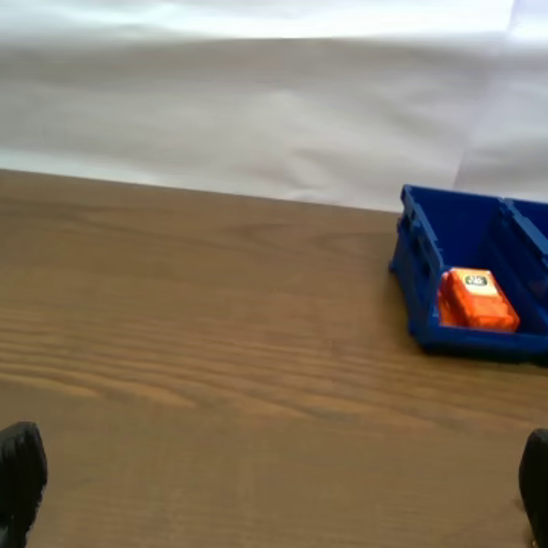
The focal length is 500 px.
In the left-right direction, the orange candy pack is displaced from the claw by 0.136 meters to the right.
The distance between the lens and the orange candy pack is 0.374 meters.
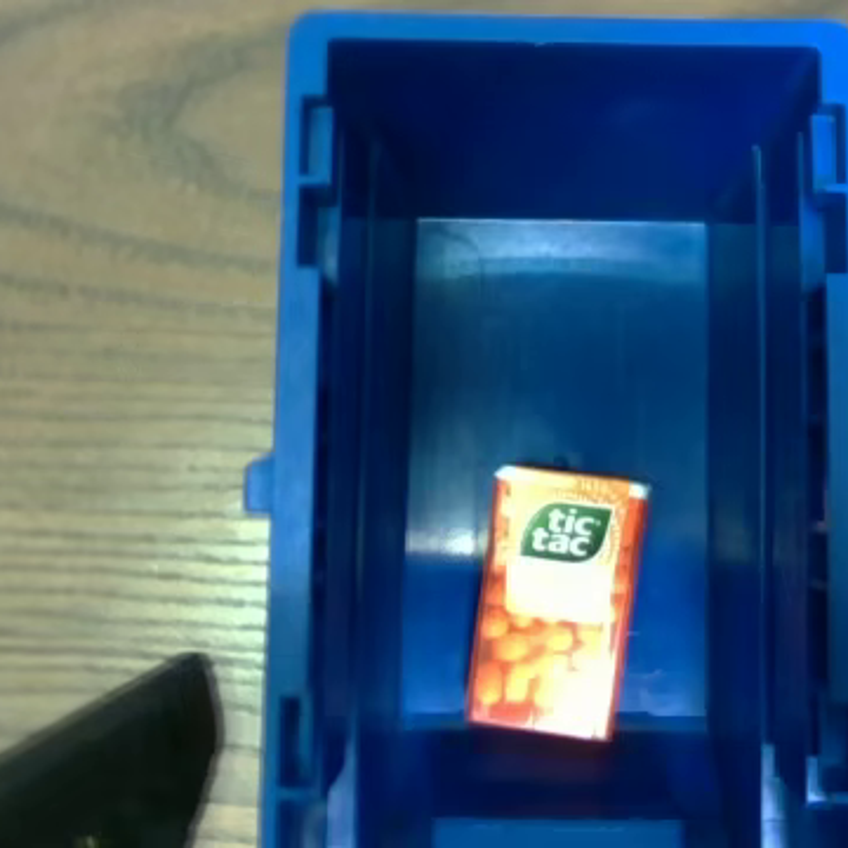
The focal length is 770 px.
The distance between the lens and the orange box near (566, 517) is 0.172 meters.
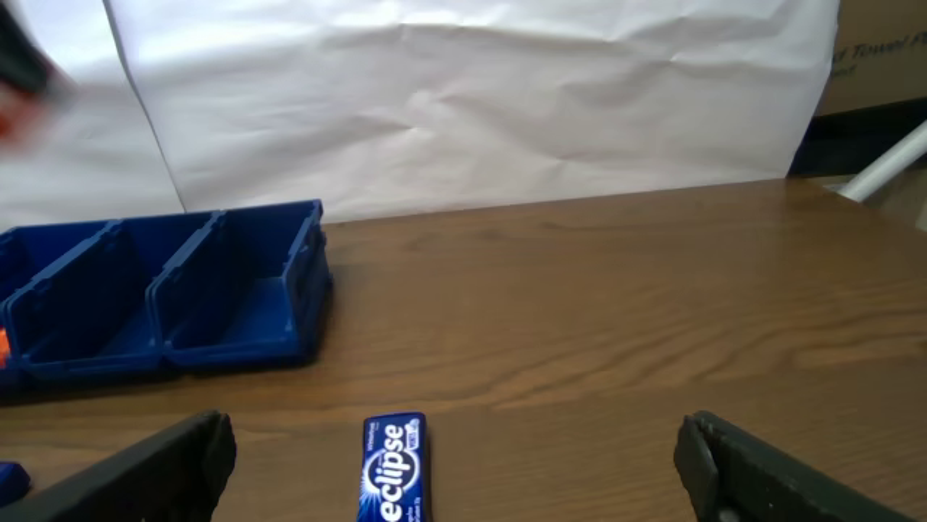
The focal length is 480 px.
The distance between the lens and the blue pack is 0.261 meters.
